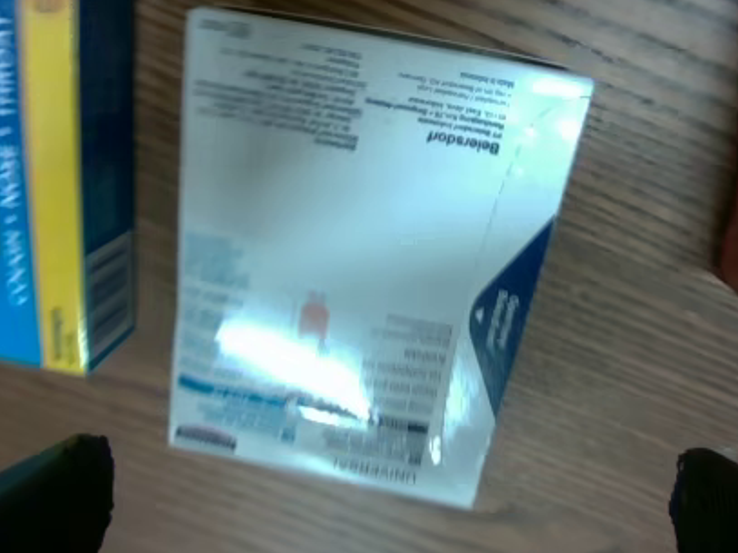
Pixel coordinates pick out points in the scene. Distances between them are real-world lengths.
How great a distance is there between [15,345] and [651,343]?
17.5 centimetres

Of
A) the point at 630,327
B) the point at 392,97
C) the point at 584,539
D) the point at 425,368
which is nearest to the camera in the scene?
the point at 392,97

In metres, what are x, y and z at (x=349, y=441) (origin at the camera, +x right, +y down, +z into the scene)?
(-0.005, 0.040, 0.145)

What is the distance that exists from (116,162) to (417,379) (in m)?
0.096

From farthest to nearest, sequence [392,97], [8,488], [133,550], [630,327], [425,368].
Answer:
[133,550], [630,327], [425,368], [392,97], [8,488]

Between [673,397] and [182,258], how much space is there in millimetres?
139

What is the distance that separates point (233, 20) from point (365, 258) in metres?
0.053

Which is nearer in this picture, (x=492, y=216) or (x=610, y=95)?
(x=492, y=216)

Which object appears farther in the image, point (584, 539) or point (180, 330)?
point (584, 539)

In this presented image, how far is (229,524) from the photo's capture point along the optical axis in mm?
213

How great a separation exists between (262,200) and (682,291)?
4.42 inches

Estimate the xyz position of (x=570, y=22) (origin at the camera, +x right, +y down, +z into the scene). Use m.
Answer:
(0.047, -0.059, 0.134)

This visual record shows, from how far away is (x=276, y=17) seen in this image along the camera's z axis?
0.368 ft

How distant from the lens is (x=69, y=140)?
0.137 m

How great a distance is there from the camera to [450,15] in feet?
0.452

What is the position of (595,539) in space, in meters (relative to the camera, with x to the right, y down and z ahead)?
(0.074, 0.086, 0.191)

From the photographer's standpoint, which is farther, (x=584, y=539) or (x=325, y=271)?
(x=584, y=539)

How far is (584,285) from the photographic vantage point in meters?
0.158

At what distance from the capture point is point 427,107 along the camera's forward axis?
0.112 m

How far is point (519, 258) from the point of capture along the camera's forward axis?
0.121 meters

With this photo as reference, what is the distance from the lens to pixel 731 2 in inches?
5.01

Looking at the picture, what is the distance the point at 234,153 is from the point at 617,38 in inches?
3.61

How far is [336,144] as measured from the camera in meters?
0.117
